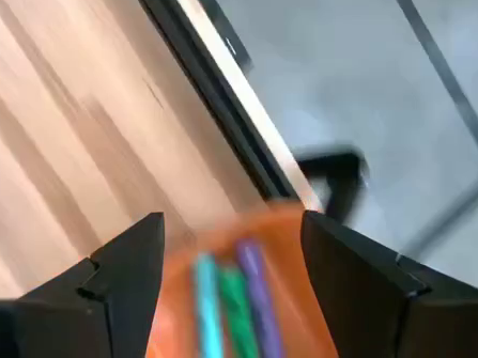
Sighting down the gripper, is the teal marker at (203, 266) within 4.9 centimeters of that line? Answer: Nope.
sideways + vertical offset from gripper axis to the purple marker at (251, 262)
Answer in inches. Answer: Right by 1.0 inches and down by 4.1 inches.
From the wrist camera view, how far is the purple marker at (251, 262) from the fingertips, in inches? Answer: About 6.4 inches.
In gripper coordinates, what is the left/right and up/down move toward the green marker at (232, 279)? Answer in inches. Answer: Right by 0.4 inches and down by 4.5 inches.
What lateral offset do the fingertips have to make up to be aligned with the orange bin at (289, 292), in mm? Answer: Right by 56 millimeters.
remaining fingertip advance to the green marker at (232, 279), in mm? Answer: About 117 millimeters.
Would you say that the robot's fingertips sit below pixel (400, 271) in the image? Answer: Nope.
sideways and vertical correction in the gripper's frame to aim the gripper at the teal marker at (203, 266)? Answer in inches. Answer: Left by 0.5 inches and down by 4.2 inches.
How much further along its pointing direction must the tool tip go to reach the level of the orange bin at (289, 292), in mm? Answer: About 125 millimeters.
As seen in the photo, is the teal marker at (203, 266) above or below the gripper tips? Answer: Below.
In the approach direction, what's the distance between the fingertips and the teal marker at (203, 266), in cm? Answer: About 12.0 centimeters.
